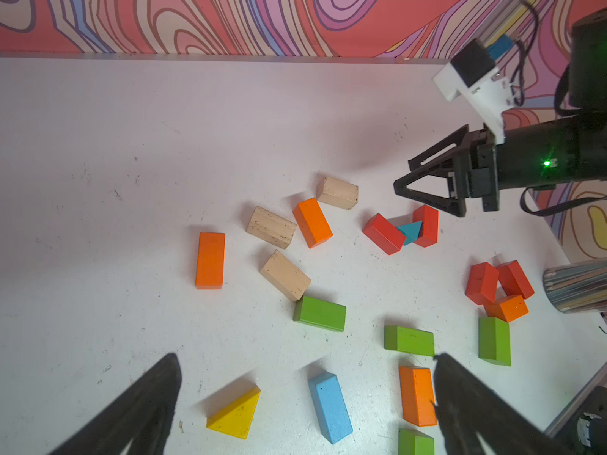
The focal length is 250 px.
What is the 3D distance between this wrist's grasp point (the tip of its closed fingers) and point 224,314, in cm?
23.9

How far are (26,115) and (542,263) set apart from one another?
0.882 metres

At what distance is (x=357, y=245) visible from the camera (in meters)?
0.398

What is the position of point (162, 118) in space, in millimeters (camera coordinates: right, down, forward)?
(-204, -149, 368)

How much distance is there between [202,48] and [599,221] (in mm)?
875

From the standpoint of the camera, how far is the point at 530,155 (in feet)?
0.795

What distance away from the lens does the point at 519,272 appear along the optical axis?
0.451 metres

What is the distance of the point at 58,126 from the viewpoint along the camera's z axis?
1.051 feet

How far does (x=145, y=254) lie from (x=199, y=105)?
0.747ft

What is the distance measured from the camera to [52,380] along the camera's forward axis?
0.804ft

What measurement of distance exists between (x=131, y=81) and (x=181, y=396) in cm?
40.2

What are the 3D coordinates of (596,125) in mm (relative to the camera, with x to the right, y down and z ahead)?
(256, -84, 220)

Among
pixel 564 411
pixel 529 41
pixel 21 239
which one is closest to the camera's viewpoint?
pixel 21 239

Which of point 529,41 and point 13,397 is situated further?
point 529,41

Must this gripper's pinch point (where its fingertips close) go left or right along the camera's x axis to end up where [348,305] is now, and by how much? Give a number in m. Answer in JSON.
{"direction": "right", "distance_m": 0.064}

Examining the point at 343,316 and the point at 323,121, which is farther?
the point at 323,121

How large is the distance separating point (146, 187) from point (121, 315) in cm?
14.8

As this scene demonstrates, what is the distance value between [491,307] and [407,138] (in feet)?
1.062

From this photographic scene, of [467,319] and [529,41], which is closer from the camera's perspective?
[467,319]

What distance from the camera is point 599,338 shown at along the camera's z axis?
1.641 ft

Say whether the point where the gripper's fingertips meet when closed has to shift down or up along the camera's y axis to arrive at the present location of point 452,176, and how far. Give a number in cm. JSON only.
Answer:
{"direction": "up", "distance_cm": 10.2}

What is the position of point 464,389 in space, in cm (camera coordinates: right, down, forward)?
(4.8, 4.6, 7.7)

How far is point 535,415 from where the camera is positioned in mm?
400

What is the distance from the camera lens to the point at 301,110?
1.494 feet

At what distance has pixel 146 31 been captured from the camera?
386 mm

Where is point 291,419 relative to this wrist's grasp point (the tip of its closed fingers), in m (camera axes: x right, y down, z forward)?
(-0.014, 0.158, 0.200)

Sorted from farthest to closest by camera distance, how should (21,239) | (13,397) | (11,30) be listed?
(11,30) → (21,239) → (13,397)
